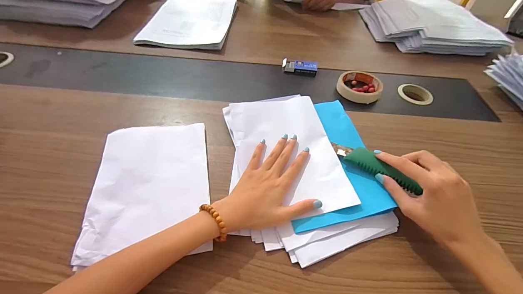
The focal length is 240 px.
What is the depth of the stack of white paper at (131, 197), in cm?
34.1
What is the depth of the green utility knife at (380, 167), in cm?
33.9
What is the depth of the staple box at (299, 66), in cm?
54.8
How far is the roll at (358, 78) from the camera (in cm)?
51.0
